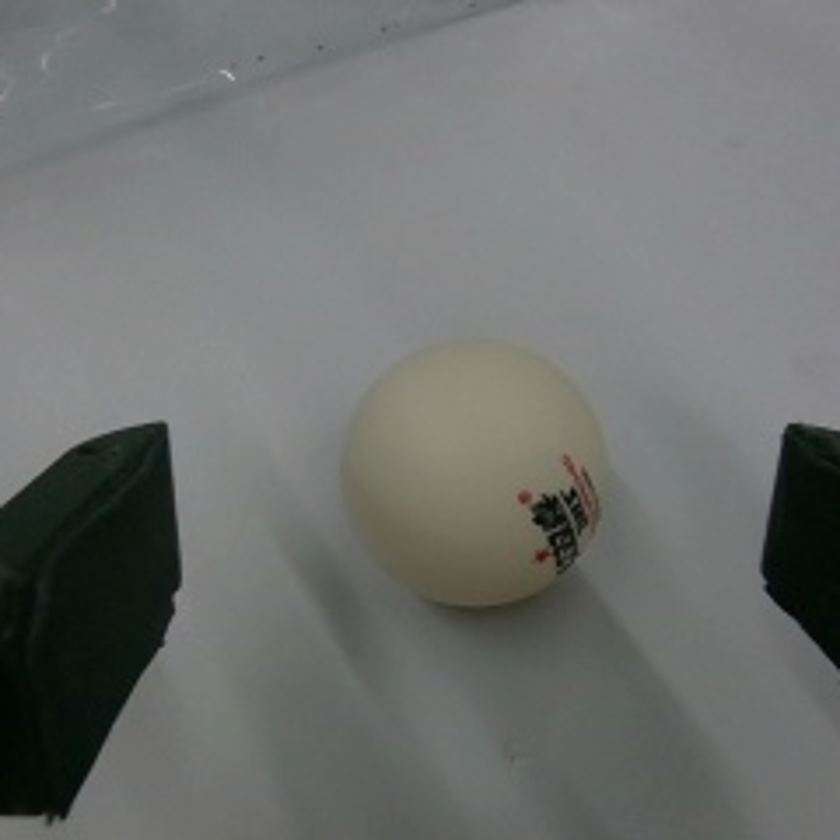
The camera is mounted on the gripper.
Input: The cream ping-pong ball @ x=474, y=456 width? Measure in cm. Roughly is fine.
Output: 4cm
Input: What distance is the cream ping-pong ball @ x=474, y=456 from the camera at? Measure in cm. Roughly is fine.
Output: 10cm
